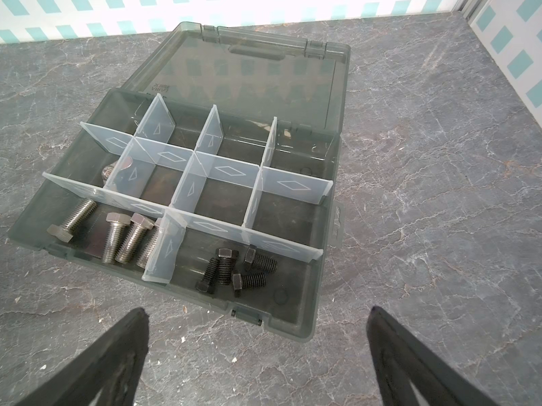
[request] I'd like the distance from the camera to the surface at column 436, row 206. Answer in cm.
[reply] 27.9
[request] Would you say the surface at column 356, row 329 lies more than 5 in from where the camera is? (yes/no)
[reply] yes
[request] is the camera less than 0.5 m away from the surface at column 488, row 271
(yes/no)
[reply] yes
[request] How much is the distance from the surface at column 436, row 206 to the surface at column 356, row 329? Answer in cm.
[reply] 16.5
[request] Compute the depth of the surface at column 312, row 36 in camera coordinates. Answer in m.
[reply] 0.397
